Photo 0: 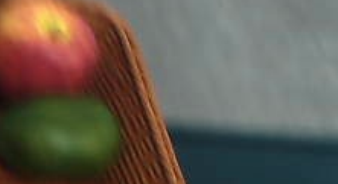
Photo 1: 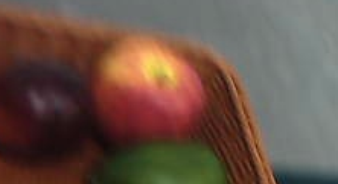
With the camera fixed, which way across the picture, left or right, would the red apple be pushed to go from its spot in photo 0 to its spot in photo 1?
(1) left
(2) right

(2)

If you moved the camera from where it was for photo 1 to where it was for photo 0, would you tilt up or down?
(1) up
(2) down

(2)

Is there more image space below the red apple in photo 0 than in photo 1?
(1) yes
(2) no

(1)

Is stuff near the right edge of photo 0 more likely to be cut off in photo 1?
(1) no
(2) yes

(2)

